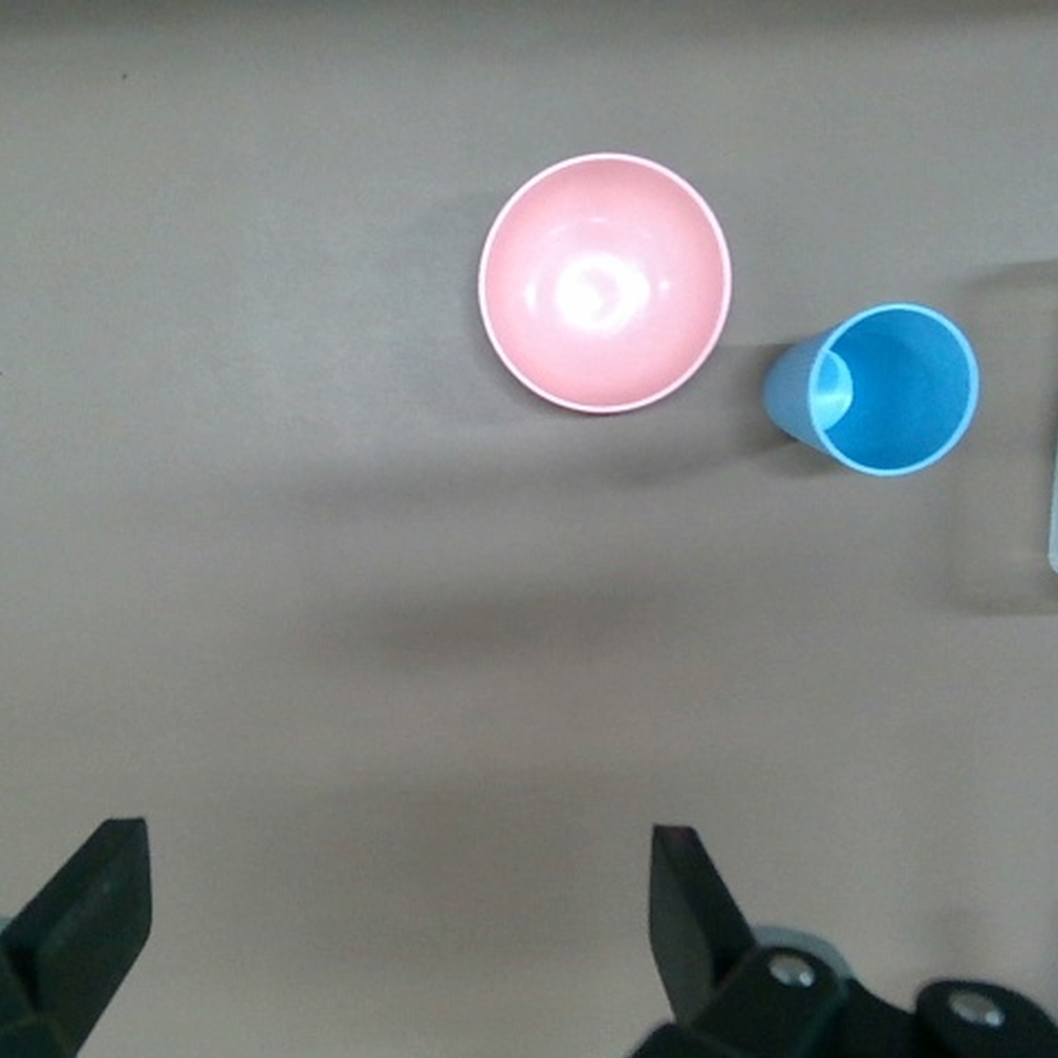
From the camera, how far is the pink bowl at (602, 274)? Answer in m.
The depth is 0.491 m.
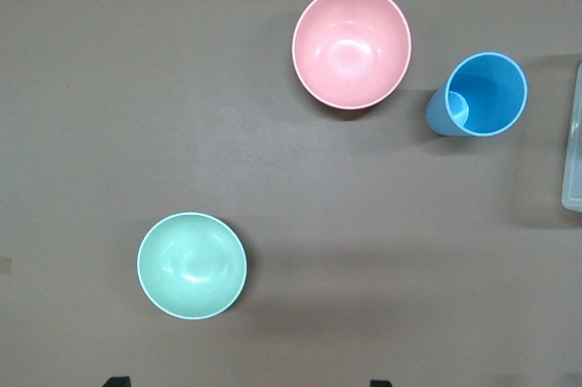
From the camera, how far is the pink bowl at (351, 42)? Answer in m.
The depth is 0.489 m.
